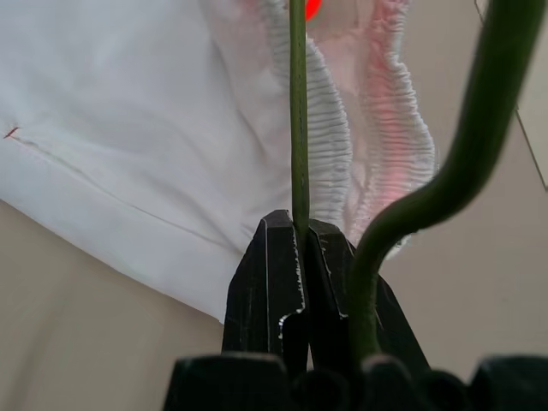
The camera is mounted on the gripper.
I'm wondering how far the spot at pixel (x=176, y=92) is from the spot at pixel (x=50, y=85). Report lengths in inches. 2.7in
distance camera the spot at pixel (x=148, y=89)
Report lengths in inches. 7.9in
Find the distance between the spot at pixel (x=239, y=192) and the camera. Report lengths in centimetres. 19.5cm
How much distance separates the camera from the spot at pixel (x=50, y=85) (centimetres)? 18.7cm
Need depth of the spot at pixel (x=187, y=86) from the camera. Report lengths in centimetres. 20.4cm
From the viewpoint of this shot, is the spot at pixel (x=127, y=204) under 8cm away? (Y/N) N
